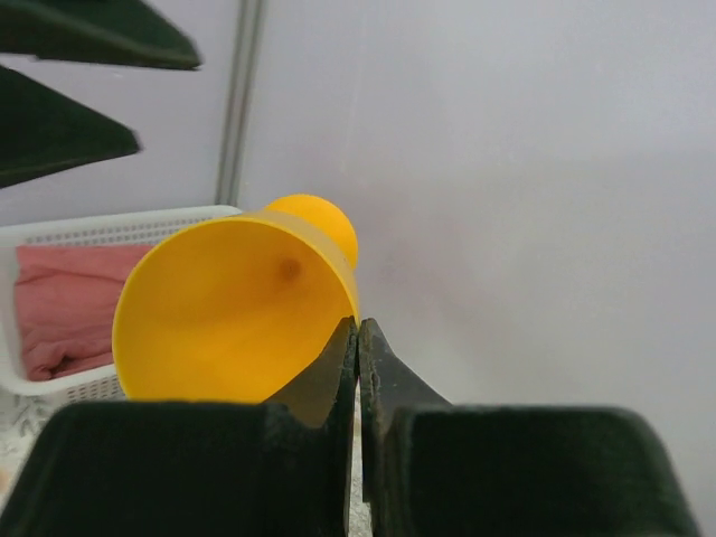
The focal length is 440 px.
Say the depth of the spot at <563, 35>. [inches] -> 17
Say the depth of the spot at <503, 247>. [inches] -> 21
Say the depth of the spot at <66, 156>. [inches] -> 9
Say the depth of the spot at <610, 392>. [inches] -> 20
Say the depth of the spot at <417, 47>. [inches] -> 20
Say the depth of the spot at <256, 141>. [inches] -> 30
